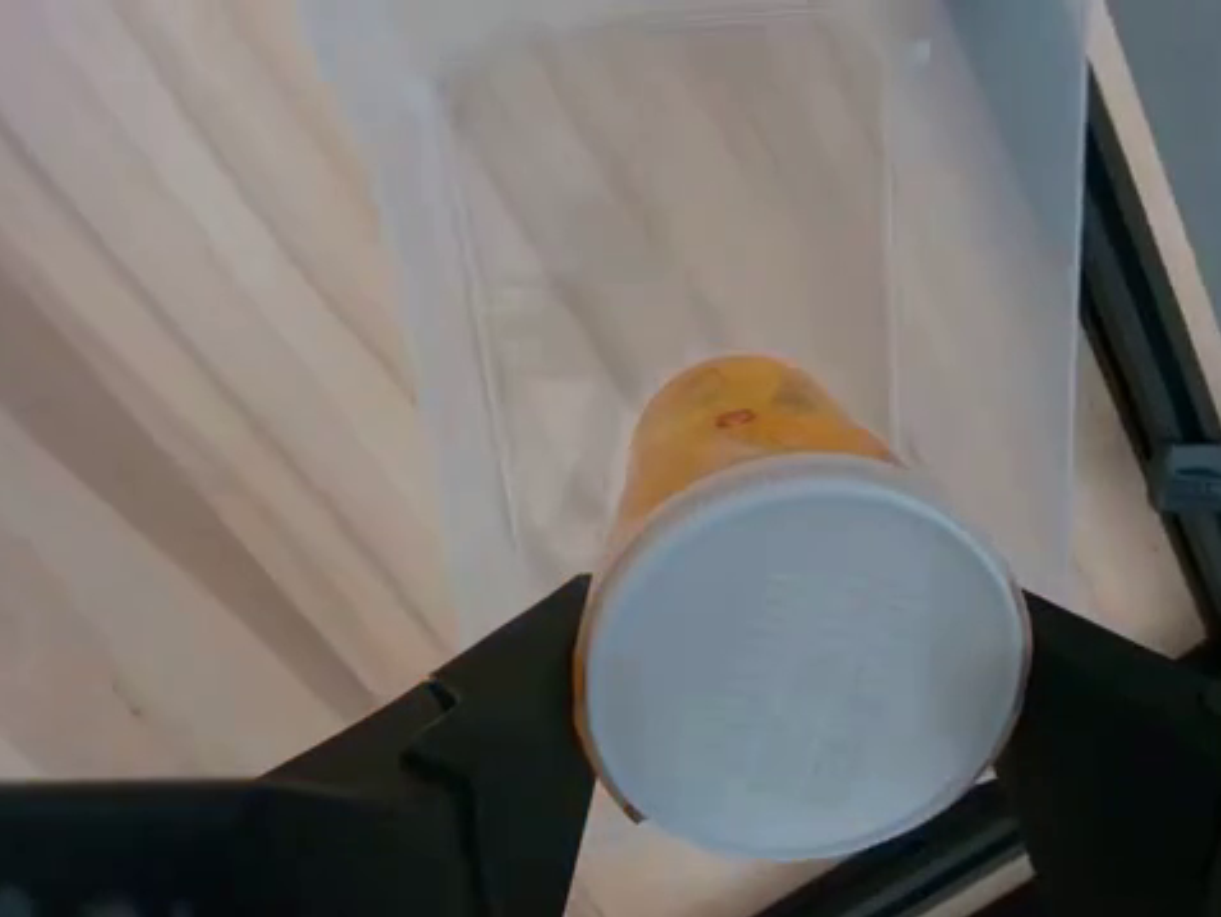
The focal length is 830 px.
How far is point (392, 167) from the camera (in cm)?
21.6
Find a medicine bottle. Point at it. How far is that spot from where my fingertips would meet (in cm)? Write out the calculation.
Where the fingertips would meet: pixel (800, 603), depth: about 10.9 cm
Medicine bottle: pixel (790, 627), depth: about 7.7 cm
Ahead = object depth - fingertip depth = 7.7 - 10.9 = -3.2 cm
Right of the fingertips: about -0.4 cm
Down from the fingertips: about -0.3 cm
Straight-line distance = sqrt(ahead^2 + right^2 + down^2) = sqrt((-3.2)^2 + (-0.4)^2 + (-0.3)^2) = 3.2 cm
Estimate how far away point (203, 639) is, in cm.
24.3
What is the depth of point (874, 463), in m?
0.08
